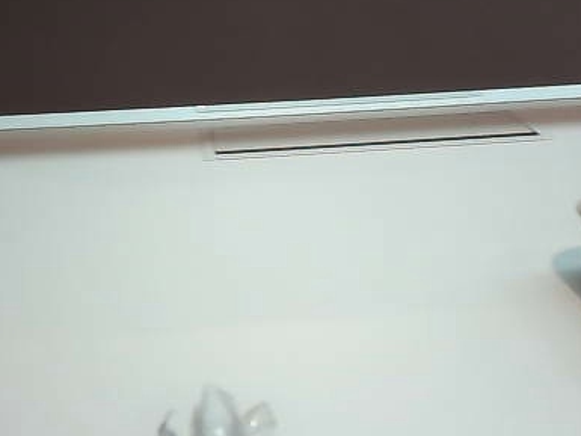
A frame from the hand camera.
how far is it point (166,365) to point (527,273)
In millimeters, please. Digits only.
270

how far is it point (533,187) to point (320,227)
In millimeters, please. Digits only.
217

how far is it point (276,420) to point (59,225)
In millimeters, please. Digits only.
309

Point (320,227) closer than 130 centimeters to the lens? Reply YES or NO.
YES

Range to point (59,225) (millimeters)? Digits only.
586

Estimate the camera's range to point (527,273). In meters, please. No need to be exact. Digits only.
0.51

